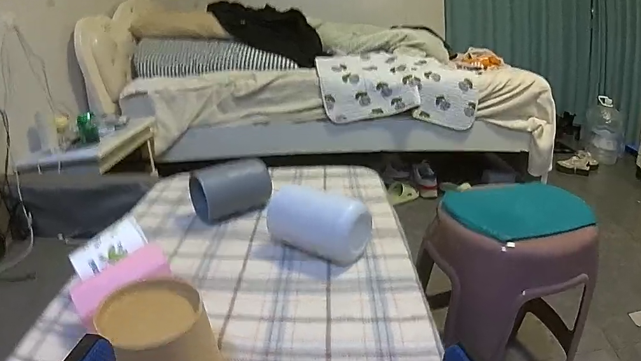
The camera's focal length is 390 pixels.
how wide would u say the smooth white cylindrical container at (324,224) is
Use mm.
Approximately 68 millimeters
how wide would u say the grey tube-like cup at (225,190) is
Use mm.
Approximately 72 millimeters
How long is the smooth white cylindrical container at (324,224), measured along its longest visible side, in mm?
Approximately 118 millimeters
